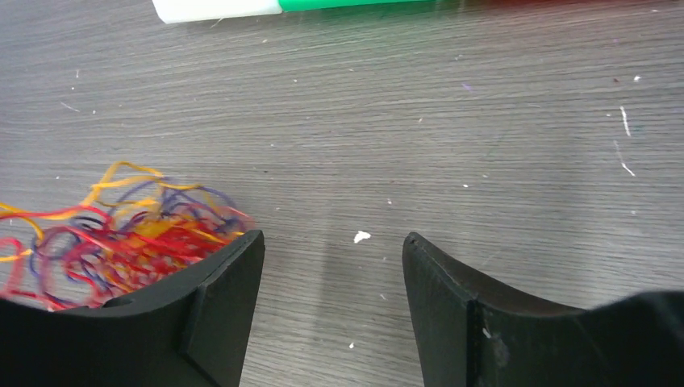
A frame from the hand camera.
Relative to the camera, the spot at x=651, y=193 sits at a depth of 0.17 meters.
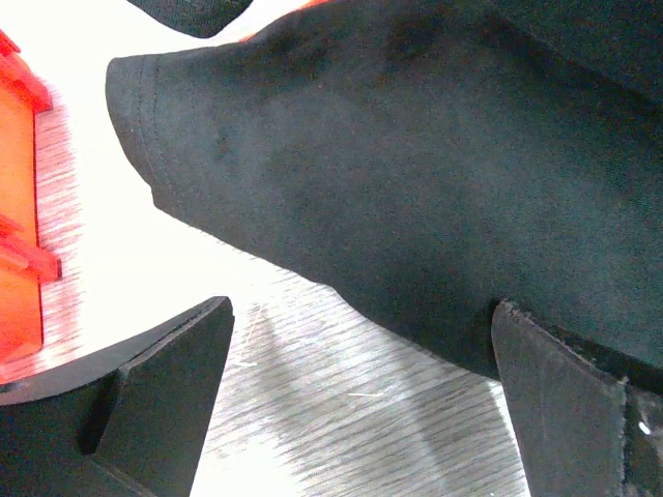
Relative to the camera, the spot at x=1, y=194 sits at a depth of 0.18 meters.
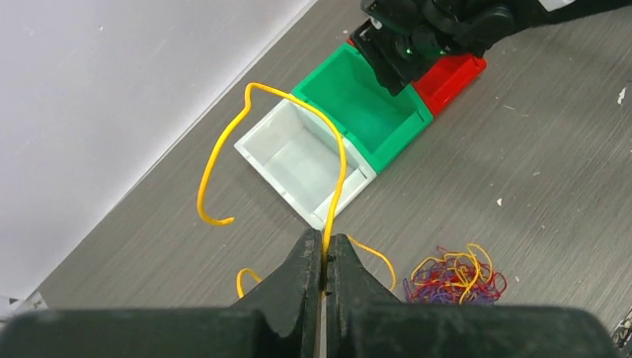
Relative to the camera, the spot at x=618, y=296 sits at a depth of 0.49 meters.
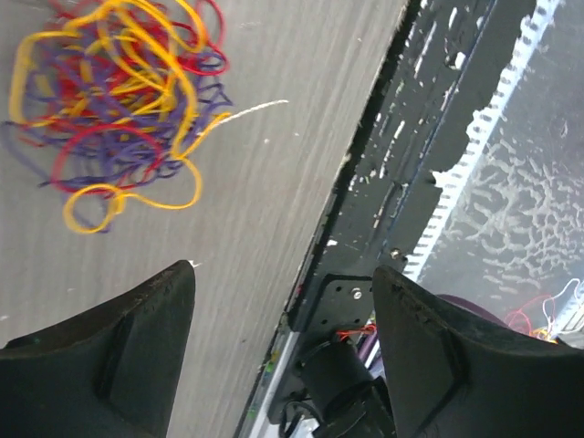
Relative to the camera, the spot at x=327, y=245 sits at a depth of 0.35 meters.
